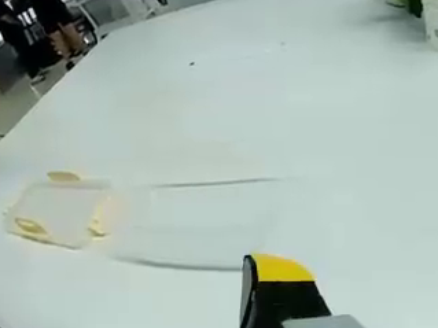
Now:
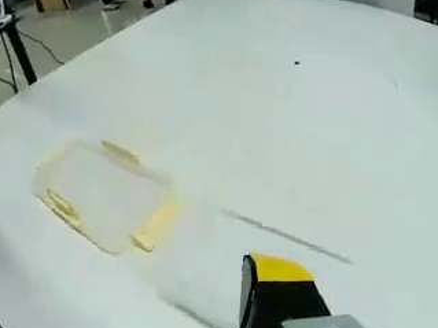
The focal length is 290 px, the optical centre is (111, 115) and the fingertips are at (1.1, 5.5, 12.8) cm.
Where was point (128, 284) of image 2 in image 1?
[95, 263]
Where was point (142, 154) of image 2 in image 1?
[80, 172]
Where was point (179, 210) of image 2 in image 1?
[120, 199]
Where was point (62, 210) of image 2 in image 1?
[31, 231]
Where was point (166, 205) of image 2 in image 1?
[110, 198]
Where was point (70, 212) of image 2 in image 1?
[38, 229]
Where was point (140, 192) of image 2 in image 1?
[88, 199]
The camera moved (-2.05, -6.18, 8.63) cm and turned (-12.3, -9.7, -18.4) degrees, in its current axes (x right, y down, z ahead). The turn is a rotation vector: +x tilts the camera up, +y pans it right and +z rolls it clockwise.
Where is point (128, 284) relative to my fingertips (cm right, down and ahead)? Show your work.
Match in image 1: (95, 263)
Lens distortion: too large to triangulate
Estimated depth ≈ 23.1 cm
Right of the camera ≈ 1.6 cm
Down from the camera ≈ 15.4 cm
Offset = (right, down, depth) - fingertips = (1.6, 15.4, 23.1) - (1.1, 5.5, 12.8) = (0.5, 9.9, 10.3) cm
Between the fingers? no
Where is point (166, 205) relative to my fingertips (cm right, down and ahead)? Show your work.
Match in image 1: (110, 198)
Lens distortion: small
Without the rotation = (110, 198) rotated by (12.3, 9.7, 18.4) degrees = (142, 138)
Parallax in y = 138 - 205 = -67 px
Pixels from centre = 138 - 115 = 23 px
Depth = (focal length · move down - pixels from centre · move ahead) / parallax = (290 · (-6.18) - 23 · 8.63) / (-67) = (-1792.2 - 198.49) / (-67) = -1990.69 / (-67) = 29.7 cm
Right of the camera ≈ 6.0 cm
Down from the camera ≈ 9.6 cm
Offset = (right, down, depth) - fingertips = (6.0, 9.6, 29.7) - (1.1, 5.5, 12.8) = (4.9, 4.1, 16.9) cm
Between the fingers? no
